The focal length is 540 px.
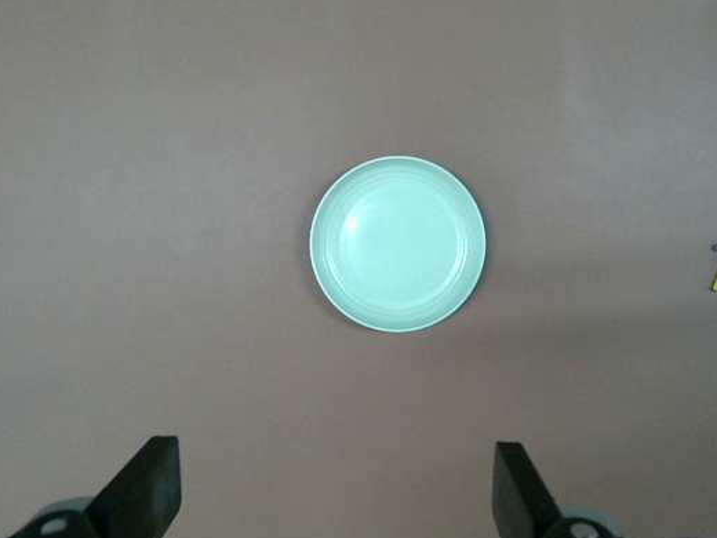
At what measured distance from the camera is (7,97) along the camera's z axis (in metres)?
0.63

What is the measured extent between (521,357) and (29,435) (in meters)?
0.60

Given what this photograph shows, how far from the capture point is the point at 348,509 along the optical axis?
25.83 inches

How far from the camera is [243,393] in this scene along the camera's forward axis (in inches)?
25.50

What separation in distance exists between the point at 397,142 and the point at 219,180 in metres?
0.21

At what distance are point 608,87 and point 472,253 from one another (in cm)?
25.3

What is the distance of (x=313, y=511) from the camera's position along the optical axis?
65.7 cm

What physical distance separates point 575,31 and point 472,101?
0.15 meters

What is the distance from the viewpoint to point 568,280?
63.2 cm

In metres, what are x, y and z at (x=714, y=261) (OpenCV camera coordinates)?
(0.429, -0.009, 0.628)

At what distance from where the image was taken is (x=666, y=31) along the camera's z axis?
61.0 cm

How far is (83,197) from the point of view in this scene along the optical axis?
0.63 m

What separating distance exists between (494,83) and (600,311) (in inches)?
11.75

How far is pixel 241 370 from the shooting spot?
0.65 m

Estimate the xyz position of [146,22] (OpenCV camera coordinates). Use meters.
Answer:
(-0.245, -0.285, 0.619)

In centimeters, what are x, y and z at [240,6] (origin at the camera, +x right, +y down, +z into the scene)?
(-13.6, -30.3, 61.6)

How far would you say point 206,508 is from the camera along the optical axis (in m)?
0.66

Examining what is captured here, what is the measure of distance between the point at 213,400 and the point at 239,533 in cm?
17.0
